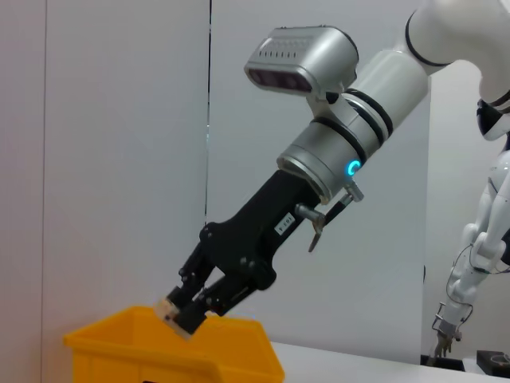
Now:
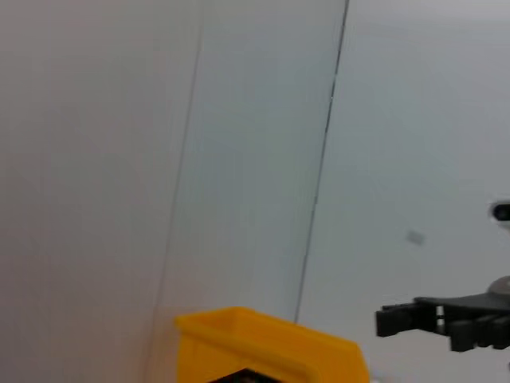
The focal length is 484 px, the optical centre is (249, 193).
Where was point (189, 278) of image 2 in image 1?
[76, 288]
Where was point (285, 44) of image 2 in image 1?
[147, 17]
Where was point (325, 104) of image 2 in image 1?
[201, 76]
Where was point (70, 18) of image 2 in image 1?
out of view
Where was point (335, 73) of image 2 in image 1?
[207, 43]
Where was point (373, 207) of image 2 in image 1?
[262, 176]
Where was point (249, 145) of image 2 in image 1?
[122, 133]
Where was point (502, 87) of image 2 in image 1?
[367, 44]
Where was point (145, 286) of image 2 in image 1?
[23, 308]
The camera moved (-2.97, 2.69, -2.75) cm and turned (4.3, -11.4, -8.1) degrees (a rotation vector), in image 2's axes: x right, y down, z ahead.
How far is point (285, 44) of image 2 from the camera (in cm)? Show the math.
In image 1: (147, 17)
Lens distortion: small
Without the rotation = (147, 17) rotated by (-4.3, 11.4, 8.1) degrees = (268, 54)
Disparity in x = 268 - 285 = -17 px
Pixels from centre = 268 - 249 = 19 px
Depth = (focal length × move right - pixels from centre × move ahead) / disparity = (484 × (-2.97) - 19 × (-2.75)) / (-17) = (-1437.48 - (-52.25)) / (-17) = -1385.23 / (-17) = 81.5 cm
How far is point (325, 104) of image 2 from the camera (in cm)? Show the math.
In image 1: (201, 76)
Lens distortion: small
Without the rotation = (201, 76) rotated by (-4.3, 11.4, 8.1) degrees = (312, 115)
Disparity in x = 312 - 325 = -13 px
Pixels from centre = 312 - 249 = 63 px
Depth = (focal length × move right - pixels from centre × move ahead) / disparity = (484 × (-2.97) - 63 × (-2.75)) / (-13) = (-1437.48 - (-173.25)) / (-13) = -1264.23 / (-13) = 97.2 cm
